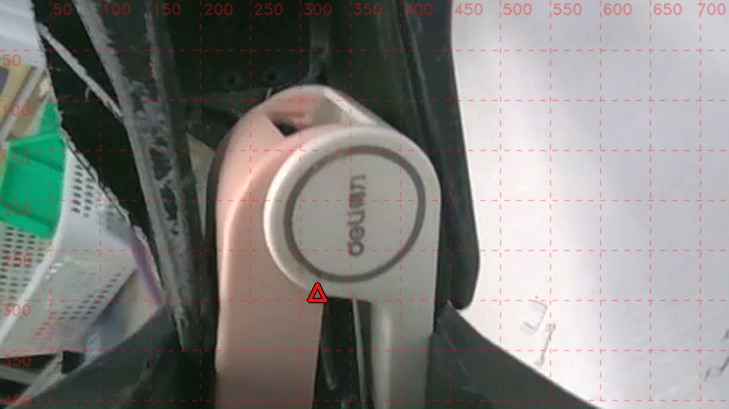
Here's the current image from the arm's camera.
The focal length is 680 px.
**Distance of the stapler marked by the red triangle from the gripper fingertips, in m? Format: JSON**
{"result_m": 0.052}

